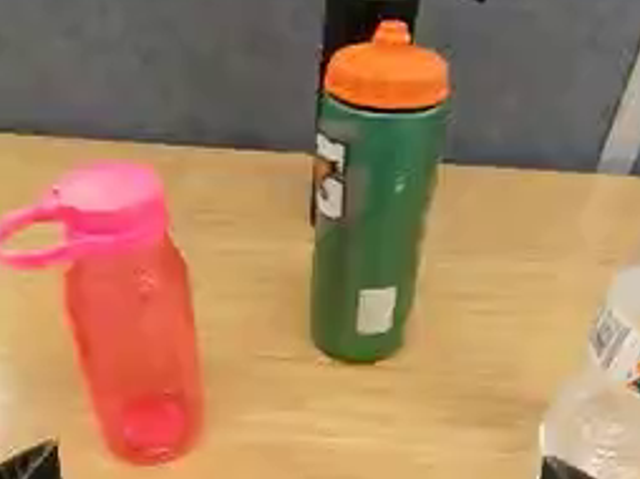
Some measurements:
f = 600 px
Wider than 3.6 cm? I mean the orange lid located at (389, 71). Return a boolean.
Answer: true
